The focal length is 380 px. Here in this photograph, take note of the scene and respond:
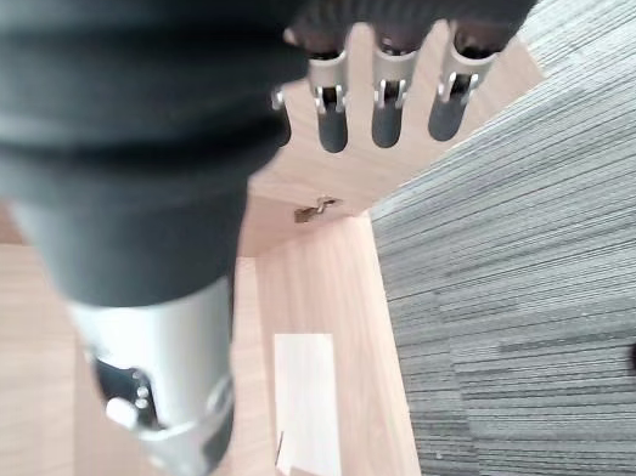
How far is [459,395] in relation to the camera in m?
0.586

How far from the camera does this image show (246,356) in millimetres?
745

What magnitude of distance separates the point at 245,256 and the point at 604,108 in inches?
26.92

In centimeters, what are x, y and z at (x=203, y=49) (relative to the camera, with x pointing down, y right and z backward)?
(-2.6, -1.6, -5.3)

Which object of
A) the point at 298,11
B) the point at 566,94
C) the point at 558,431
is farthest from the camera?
the point at 566,94

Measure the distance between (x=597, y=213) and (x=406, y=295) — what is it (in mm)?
304

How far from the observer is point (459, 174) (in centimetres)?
67.8

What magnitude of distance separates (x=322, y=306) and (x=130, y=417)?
628 millimetres

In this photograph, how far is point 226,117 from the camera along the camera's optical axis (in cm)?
6.2

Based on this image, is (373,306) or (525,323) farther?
(373,306)

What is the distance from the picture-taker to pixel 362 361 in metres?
0.622

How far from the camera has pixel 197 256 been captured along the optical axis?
7.3 cm

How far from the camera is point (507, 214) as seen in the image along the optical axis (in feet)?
1.987

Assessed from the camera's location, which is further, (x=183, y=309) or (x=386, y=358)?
(x=386, y=358)

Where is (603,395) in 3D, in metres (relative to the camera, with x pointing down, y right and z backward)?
(0.196, 0.354, -0.476)

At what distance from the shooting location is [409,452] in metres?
0.577

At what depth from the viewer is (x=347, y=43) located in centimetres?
13.5

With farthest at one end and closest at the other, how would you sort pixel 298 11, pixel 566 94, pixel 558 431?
pixel 566 94, pixel 558 431, pixel 298 11

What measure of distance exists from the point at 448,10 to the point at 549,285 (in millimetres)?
564

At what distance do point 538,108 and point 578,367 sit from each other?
15.20 inches

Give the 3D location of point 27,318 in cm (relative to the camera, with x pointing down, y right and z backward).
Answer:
(11.4, -40.8, -53.5)

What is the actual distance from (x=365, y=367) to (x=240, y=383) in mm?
249
